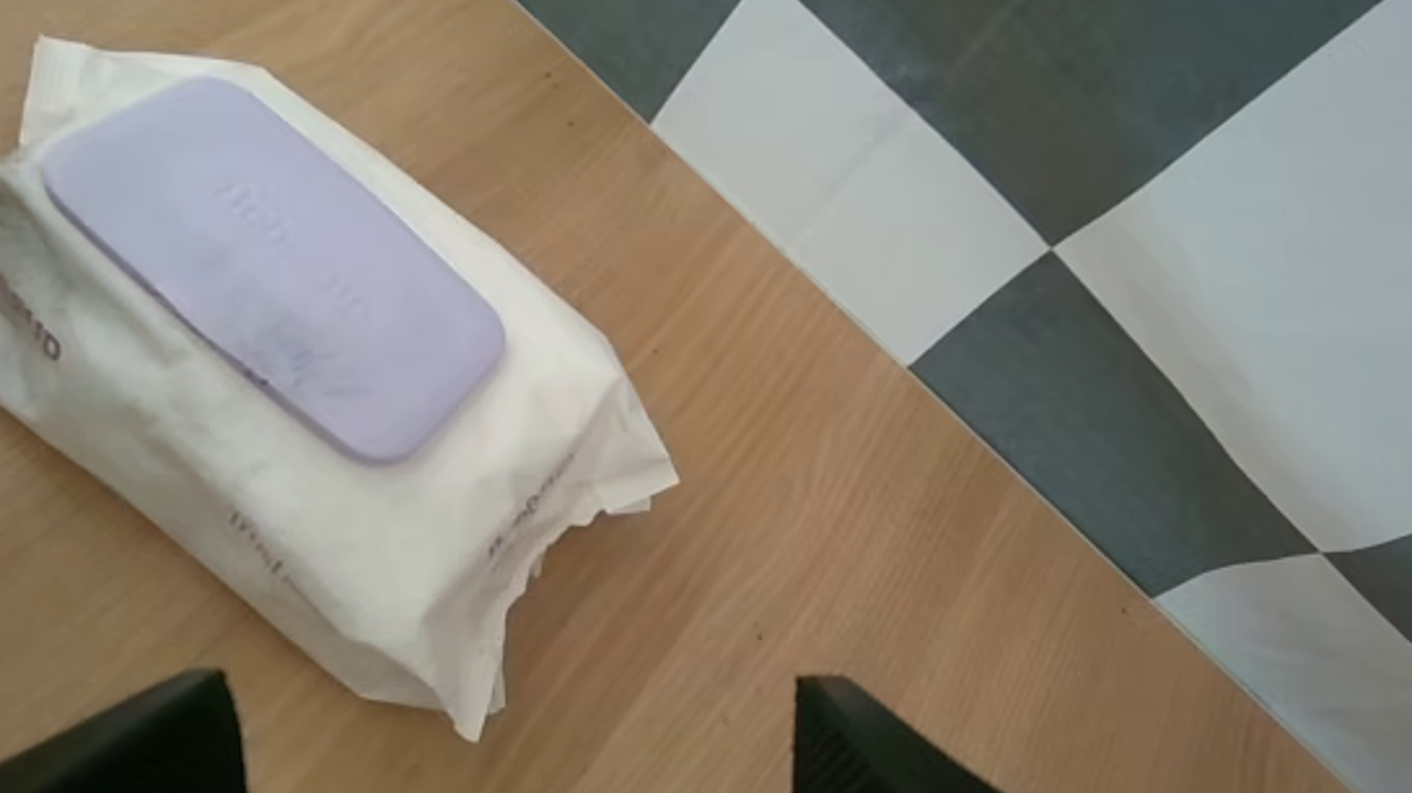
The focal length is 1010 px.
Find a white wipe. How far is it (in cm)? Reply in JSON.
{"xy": [392, 568], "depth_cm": 24.7}
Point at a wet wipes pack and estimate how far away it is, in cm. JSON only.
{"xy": [195, 283], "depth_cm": 23.8}
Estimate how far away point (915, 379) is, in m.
0.452
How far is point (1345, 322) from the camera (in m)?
0.333
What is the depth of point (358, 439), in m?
0.244
